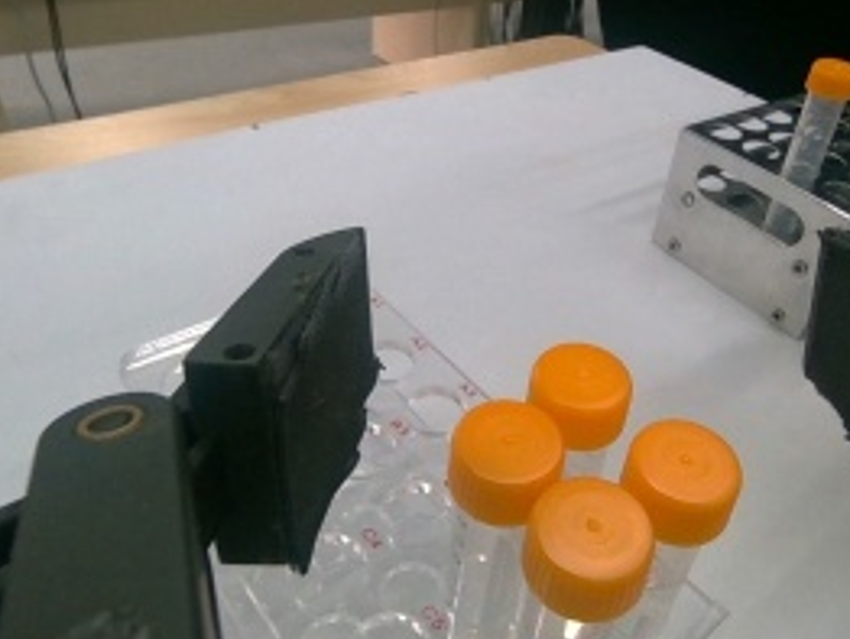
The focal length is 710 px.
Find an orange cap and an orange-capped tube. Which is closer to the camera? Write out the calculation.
Orange cap: at (588, 536), depth ~ 11.2 cm
Orange-capped tube: at (579, 377), depth ~ 14.1 cm
Depths: 11.2 < 14.1
Closer: orange cap
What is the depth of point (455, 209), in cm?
41.7
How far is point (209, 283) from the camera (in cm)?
33.6
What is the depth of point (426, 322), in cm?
33.3
